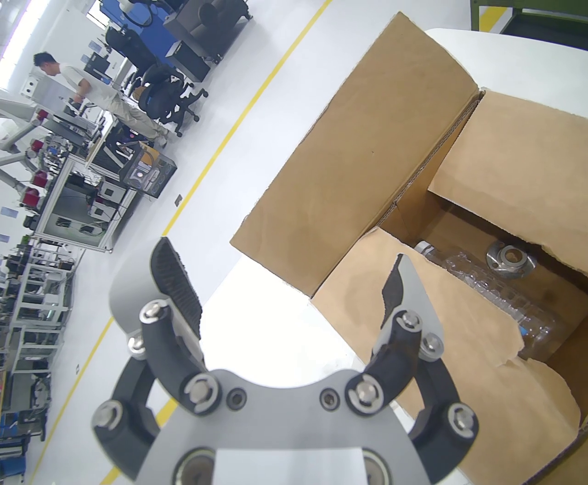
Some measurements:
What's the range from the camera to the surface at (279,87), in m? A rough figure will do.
1.79 m.
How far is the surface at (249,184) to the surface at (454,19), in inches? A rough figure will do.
Estimated: 61 in.
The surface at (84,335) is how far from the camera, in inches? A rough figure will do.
The surface at (84,335) sits about 106 in away.
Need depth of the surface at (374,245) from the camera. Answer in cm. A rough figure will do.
That's 24 cm.
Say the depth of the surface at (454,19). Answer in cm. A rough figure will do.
Its depth is about 106 cm.
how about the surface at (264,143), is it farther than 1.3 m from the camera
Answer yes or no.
yes
